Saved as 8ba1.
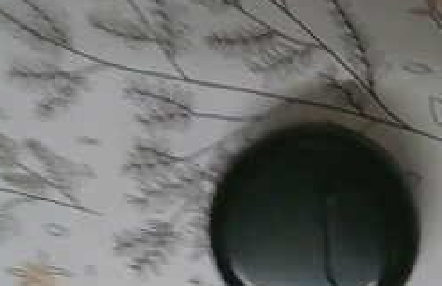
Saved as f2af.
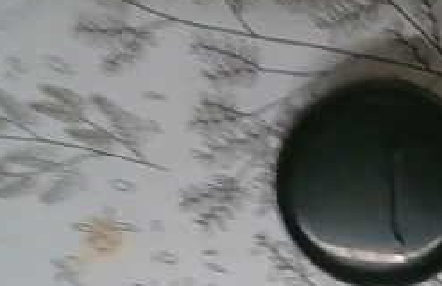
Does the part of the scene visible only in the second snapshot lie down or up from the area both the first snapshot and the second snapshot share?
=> down
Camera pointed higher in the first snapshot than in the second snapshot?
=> yes
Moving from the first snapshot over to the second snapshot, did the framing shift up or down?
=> down
